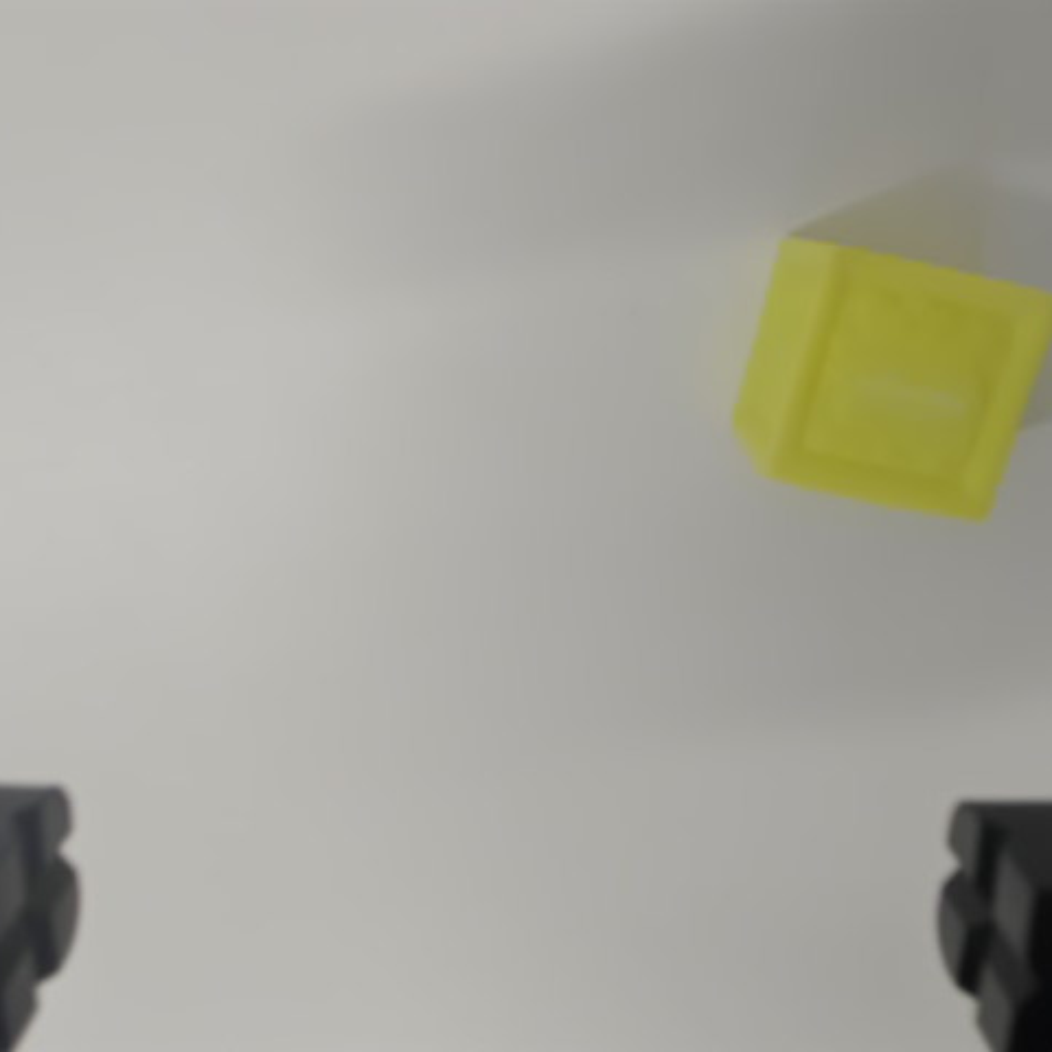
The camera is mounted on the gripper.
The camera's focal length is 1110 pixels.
> Give me the width of the yellow cube, please. I need it in millimeters. Number only.
66
> What is the depth value of the yellow cube, in millimeters? Number only.
253
